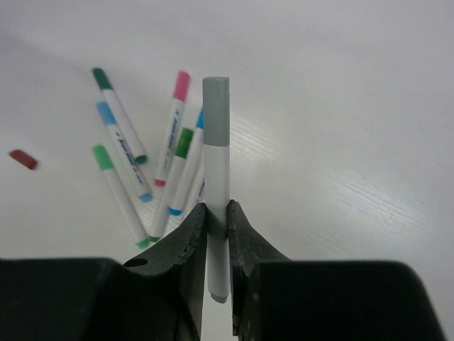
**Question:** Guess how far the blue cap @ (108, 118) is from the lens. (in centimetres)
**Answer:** 29.1 cm

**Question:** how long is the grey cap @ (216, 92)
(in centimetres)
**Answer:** 3.1 cm

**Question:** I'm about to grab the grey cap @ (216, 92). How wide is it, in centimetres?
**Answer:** 1.2 cm

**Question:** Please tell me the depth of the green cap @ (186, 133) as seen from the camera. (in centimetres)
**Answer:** 27.6 cm

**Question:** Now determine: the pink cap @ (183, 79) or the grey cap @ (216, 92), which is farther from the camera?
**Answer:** the pink cap

